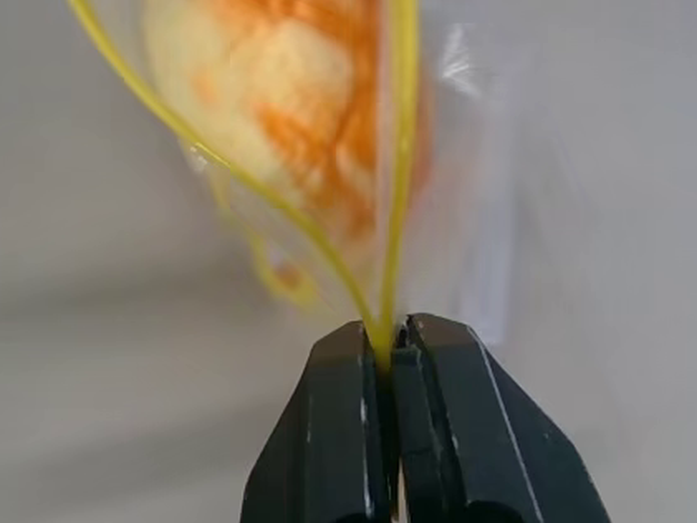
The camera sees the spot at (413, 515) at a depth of 6.5 cm.
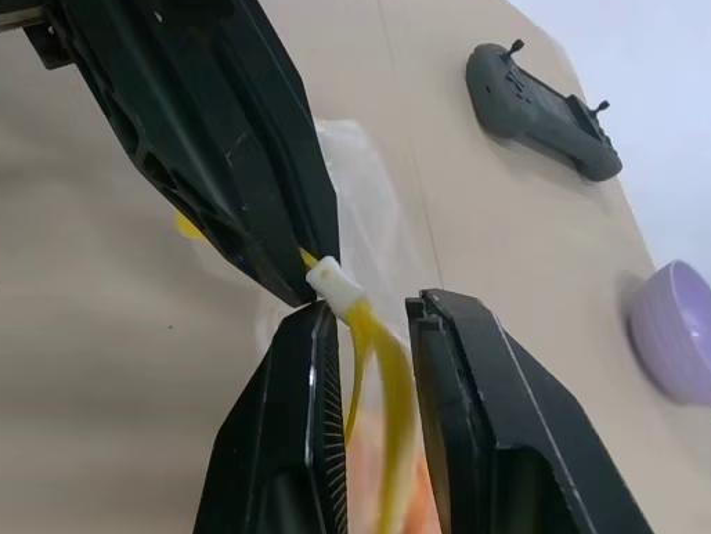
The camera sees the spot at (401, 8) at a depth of 44.0 cm.
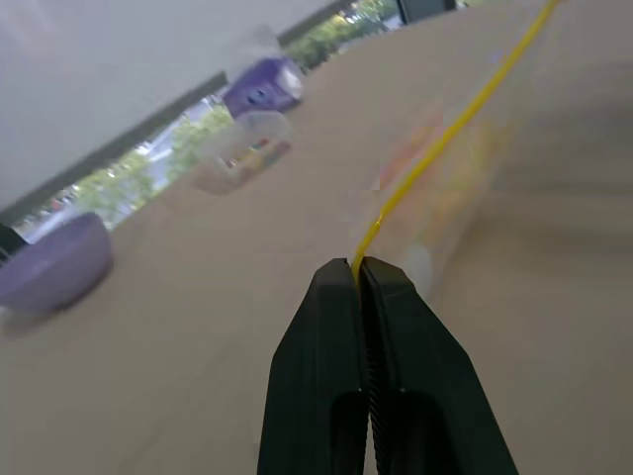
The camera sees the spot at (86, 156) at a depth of 65.1 cm.
